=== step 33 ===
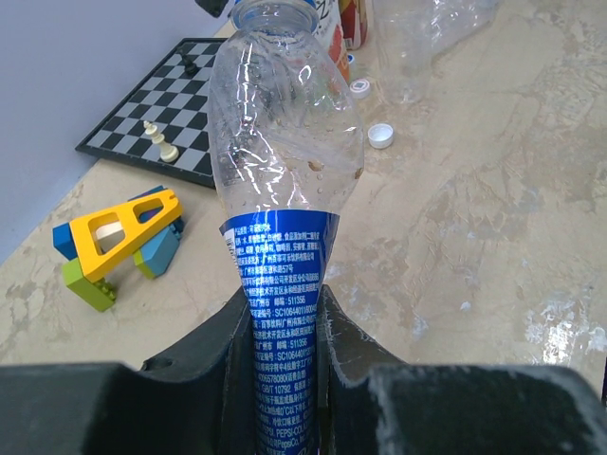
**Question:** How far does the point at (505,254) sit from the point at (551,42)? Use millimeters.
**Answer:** 345

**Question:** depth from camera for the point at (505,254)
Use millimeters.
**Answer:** 352

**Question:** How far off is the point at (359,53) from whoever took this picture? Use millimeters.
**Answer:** 591

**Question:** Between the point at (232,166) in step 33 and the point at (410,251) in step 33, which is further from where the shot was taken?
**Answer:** point at (410,251) in step 33

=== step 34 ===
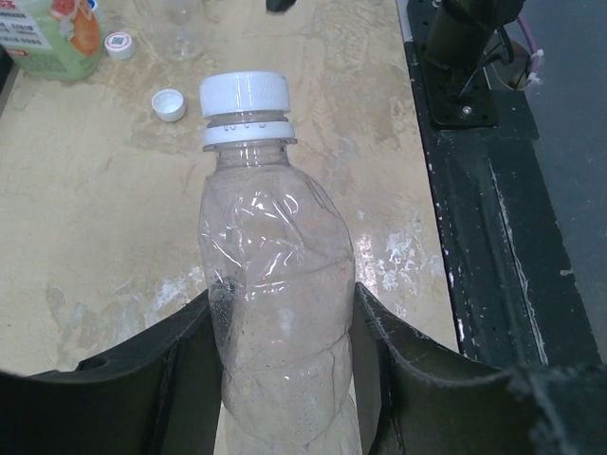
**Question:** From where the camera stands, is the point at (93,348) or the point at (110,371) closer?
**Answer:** point at (110,371)

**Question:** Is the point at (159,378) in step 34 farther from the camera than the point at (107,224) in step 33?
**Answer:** No

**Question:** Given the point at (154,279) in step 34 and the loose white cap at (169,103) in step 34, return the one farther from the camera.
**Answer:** loose white cap at (169,103) in step 34

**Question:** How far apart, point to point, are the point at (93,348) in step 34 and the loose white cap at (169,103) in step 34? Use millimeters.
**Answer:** 236

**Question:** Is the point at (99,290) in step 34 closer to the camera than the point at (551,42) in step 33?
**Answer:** Yes

